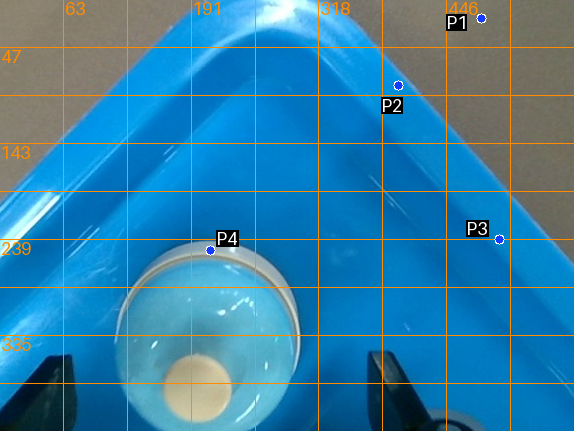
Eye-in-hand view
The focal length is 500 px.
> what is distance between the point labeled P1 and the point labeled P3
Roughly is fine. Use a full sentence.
Taking depth into account, the point labeled P1 and the point labeled P3 are 8cm apart.
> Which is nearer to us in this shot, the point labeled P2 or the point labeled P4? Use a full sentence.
Comparing how far the point labeled P2 and the point labeled P4 are from the camera, the nearer is the point labeled P2.
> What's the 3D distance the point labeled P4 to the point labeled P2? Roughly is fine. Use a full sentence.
The point labeled P2 lies at a distance from the point labeled P4 of about 8cm.
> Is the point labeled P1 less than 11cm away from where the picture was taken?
No
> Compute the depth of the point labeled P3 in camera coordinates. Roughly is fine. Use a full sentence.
Seen from the camera, the point labeled P3 lies at a depth of 16cm.
